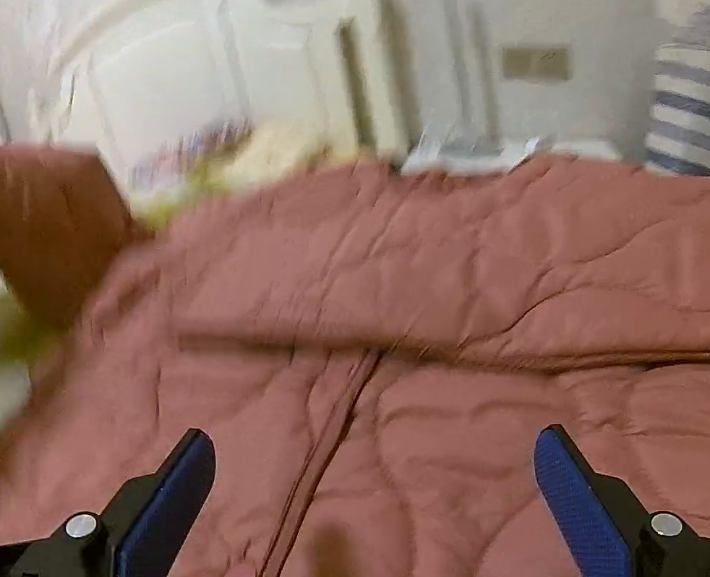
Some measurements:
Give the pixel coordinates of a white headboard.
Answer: (200, 49)
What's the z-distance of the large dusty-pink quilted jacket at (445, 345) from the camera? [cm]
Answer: 17.9 cm
